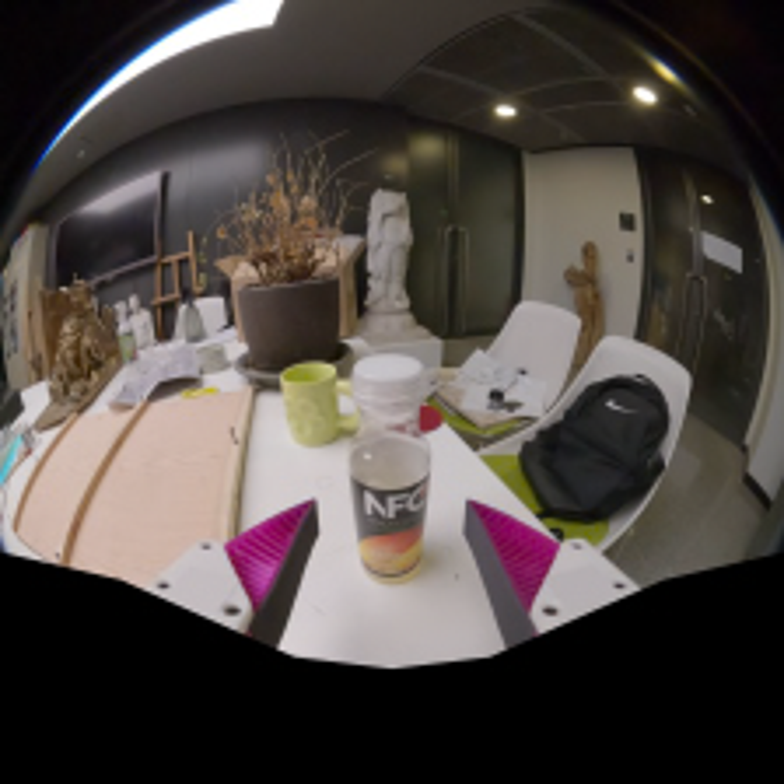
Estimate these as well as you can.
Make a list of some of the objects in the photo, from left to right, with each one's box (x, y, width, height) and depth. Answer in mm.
- white chair: [172, 298, 56, 42], 1666 mm
- dark plant pot: [238, 276, 102, 95], 543 mm
- green mug: [280, 364, 80, 84], 381 mm
- white lidded jar: [350, 354, 80, 230], 179 mm
- white stone statue: [357, 189, 73, 154], 2120 mm
- white chair: [486, 301, 95, 109], 1185 mm
- black backpack: [518, 374, 150, 148], 598 mm
- brown wooden sculpture: [564, 242, 42, 126], 2593 mm

